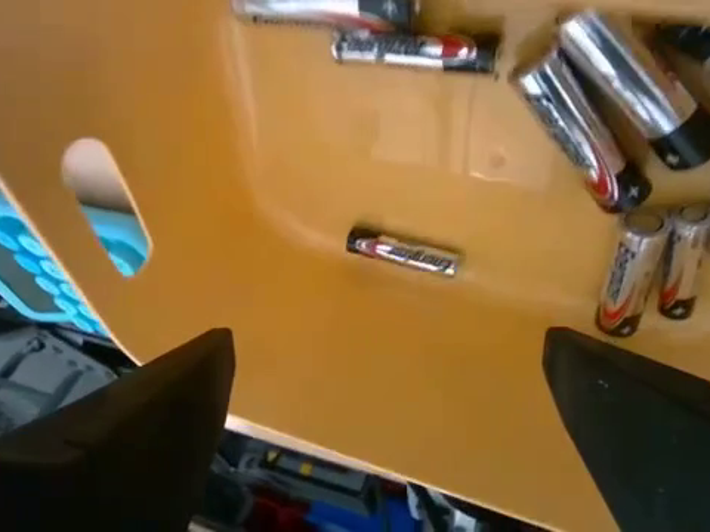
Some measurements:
depth at the surface at column 333, row 250: 8 inches.
the surface at column 332, row 350 vs the surface at column 675, row 506 farther: The surface at column 332, row 350.
the surface at column 321, row 392 camera distance: 7 inches.
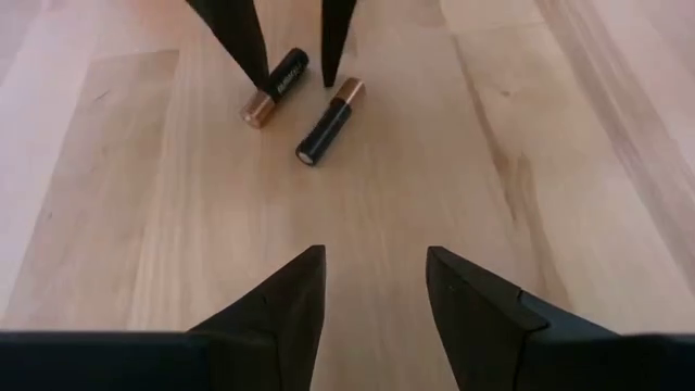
depth at the surface at column 330, row 162: 6 inches.
the surface at column 159, row 167 vs the surface at column 595, row 200 farther: The surface at column 159, row 167.
the surface at column 566, row 116 camera distance: 6 inches.
